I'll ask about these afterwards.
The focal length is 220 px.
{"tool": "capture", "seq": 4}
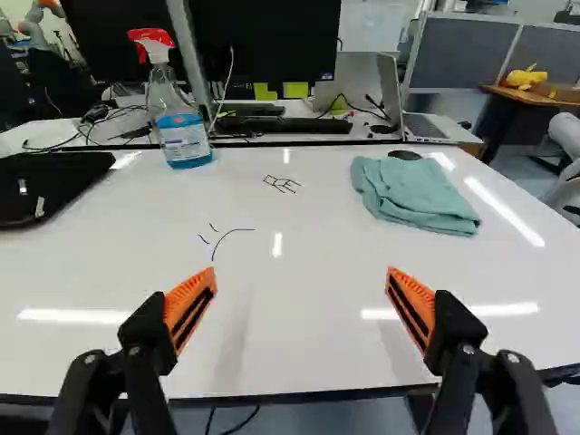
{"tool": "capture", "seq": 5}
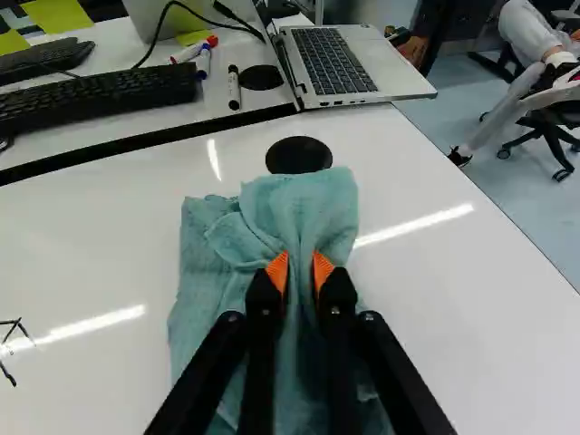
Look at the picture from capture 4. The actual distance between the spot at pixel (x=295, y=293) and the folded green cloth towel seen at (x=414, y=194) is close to 30.9 cm.
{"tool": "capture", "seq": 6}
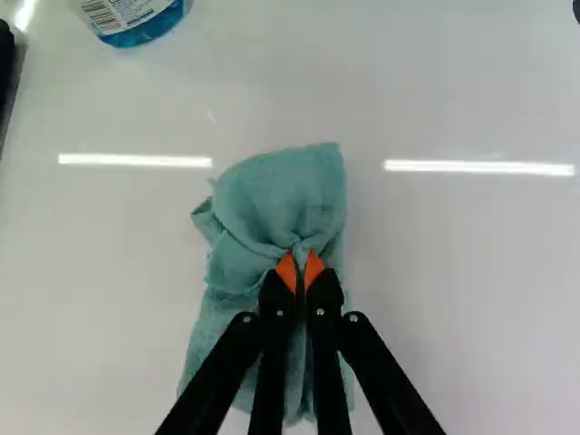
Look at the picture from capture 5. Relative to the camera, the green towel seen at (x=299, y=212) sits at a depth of 18.0 cm.
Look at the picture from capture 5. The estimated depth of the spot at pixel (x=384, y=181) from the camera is 27.0 cm.
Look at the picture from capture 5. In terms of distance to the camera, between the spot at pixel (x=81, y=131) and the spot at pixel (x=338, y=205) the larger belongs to the spot at pixel (x=81, y=131).
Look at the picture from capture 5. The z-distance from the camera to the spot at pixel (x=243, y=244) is 18.0 cm.
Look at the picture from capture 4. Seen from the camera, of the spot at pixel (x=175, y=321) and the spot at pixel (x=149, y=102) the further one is the spot at pixel (x=149, y=102).
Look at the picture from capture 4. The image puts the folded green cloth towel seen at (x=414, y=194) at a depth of 41.6 cm.
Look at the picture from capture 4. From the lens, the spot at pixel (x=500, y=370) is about 9.8 cm away.
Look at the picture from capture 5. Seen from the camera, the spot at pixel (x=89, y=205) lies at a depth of 25.4 cm.
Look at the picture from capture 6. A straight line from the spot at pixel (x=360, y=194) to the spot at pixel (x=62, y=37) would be 41.4 cm long.
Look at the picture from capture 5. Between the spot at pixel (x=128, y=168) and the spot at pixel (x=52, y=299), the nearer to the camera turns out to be the spot at pixel (x=52, y=299).
